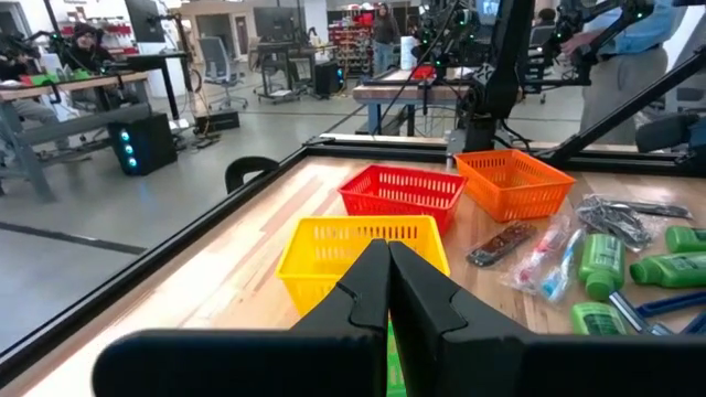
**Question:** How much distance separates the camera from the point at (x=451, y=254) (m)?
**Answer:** Estimated at 0.445 meters.

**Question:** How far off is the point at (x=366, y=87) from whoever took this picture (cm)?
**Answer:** 182.2 centimeters or so.

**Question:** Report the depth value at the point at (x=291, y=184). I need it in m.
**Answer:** Around 0.682 meters.

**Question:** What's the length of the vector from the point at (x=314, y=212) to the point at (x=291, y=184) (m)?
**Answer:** Somewhere around 0.133 meters.

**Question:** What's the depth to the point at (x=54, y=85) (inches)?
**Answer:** 111.9 inches, roughly.

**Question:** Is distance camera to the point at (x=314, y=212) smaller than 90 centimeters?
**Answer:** yes

